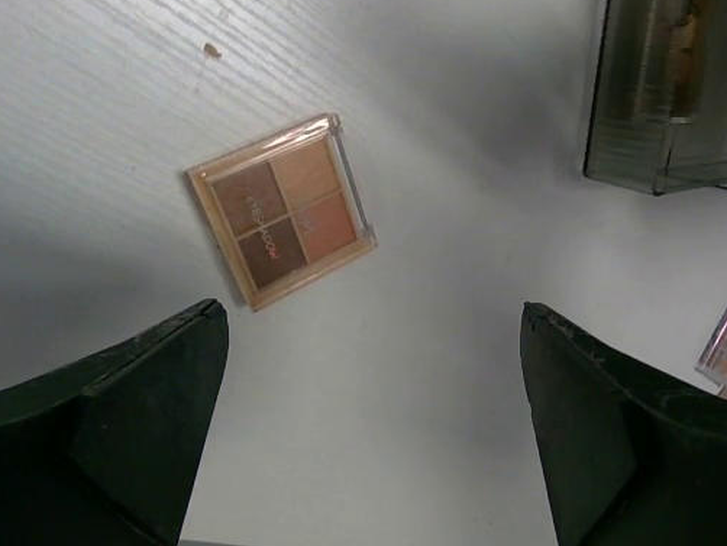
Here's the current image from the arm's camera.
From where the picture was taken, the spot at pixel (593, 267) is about 0.375 metres away.
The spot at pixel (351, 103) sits 0.255 metres from the camera.
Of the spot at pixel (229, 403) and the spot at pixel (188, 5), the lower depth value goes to the spot at pixel (188, 5).
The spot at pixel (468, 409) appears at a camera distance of 0.357 metres.
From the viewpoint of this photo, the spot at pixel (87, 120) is 0.208 metres away.
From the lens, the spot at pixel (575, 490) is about 0.103 metres away.
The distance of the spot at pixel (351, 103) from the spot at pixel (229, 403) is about 0.151 metres.
